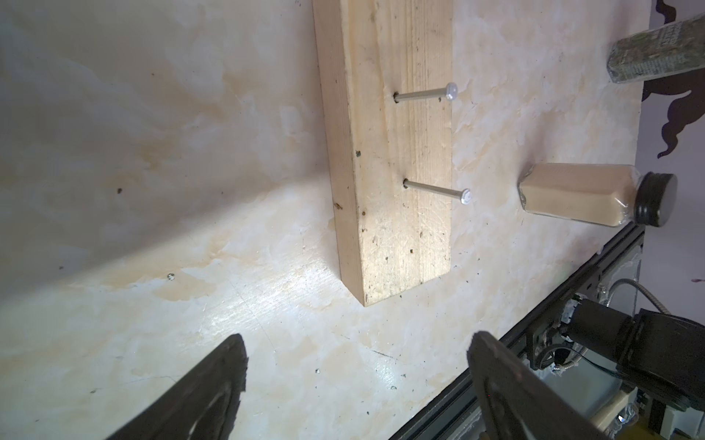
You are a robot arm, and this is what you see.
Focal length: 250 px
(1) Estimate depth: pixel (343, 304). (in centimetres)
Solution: 19.7
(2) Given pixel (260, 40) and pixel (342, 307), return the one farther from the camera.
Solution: pixel (342, 307)
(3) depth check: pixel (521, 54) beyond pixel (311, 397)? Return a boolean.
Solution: true
